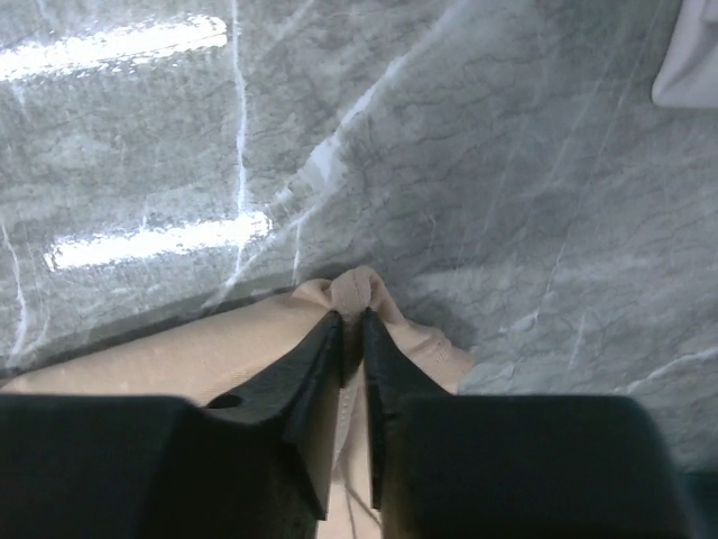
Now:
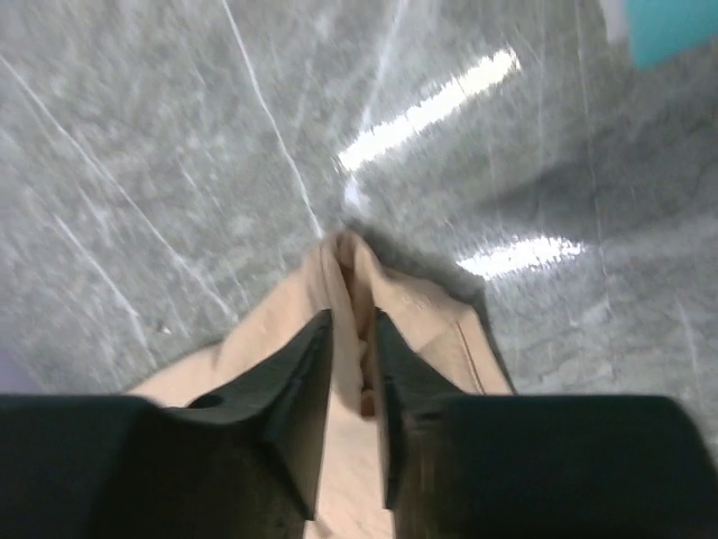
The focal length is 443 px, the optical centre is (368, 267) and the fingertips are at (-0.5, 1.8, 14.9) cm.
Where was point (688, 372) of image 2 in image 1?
[563, 369]
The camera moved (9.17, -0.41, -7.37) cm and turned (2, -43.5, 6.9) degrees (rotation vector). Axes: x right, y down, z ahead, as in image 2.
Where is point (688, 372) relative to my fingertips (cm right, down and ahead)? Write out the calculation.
Match in image 1: (563, 369)
Lens distortion: small
Without the rotation = (563, 369) rotated by (-2, 43.5, -6.9) degrees = (1487, 445)
Disparity in x = 1487 - 688 = 799 px
Pixels from centre = 1487 - 368 = 1119 px
Depth = (focal length * move right - pixels from centre * move ahead) / disparity = (443 * 9.17 - 1119 * (-7.37)) / 799 = (4062.31 - (-8247.03)) / 799 = 12309.34 / 799 = 15.4 cm
Right of the camera ~ 11.3 cm
Down from the camera ~ 3.7 cm
Offset = (right, down, depth) - fingertips = (11.3, 3.7, 15.4) - (-0.5, 1.8, 14.9) = (11.8, 1.9, 0.5) cm
Between the fingers? no
